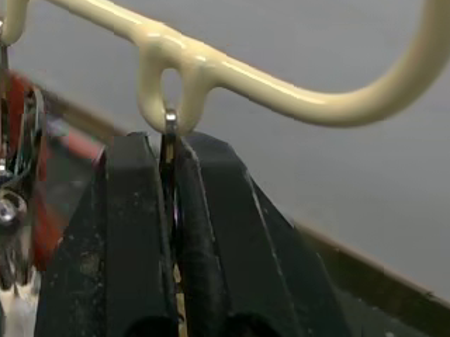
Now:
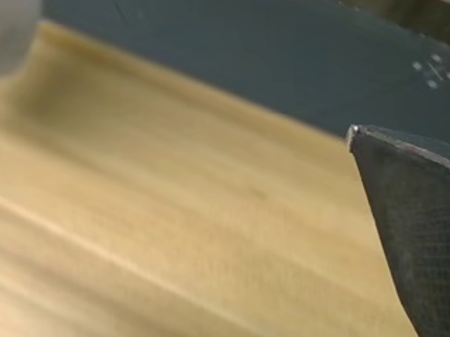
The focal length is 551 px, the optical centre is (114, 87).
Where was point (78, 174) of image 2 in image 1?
out of view
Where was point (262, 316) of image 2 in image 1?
out of view
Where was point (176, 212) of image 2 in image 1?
out of view
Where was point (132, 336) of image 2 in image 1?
out of view
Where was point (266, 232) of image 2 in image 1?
out of view
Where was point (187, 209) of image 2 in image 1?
out of view
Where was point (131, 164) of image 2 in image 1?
out of view
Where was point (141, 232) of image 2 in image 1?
out of view
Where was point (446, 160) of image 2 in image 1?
on the gripper
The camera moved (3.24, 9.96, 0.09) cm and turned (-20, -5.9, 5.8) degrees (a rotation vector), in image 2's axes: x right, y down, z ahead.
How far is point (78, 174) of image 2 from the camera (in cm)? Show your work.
Match in image 1: out of view, so can't triangulate
Depth ≈ 27.4 cm
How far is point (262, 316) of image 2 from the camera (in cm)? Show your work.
Match in image 1: out of view, so can't triangulate
Depth ≈ 24.1 cm
